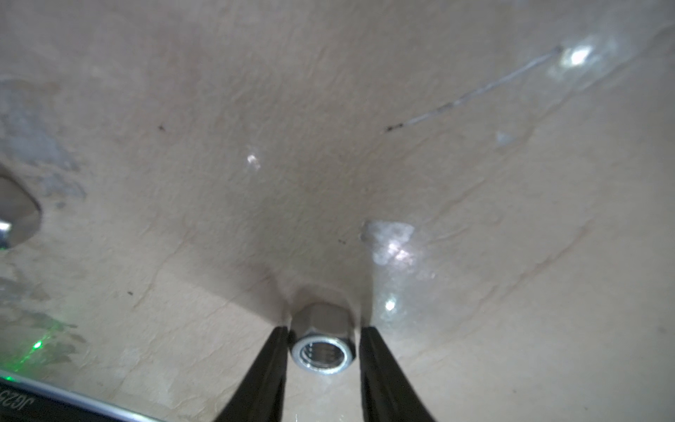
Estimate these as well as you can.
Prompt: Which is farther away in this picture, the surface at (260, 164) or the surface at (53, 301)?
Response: surface at (53, 301)

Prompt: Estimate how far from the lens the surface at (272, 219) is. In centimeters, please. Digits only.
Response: 7.3

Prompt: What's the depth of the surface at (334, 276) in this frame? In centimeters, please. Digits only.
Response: 8.3

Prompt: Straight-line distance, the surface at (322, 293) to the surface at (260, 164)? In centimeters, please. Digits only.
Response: 4.8

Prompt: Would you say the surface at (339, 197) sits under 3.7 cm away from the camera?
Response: No

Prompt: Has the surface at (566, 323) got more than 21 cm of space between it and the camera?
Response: No

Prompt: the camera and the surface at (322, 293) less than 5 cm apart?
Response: No

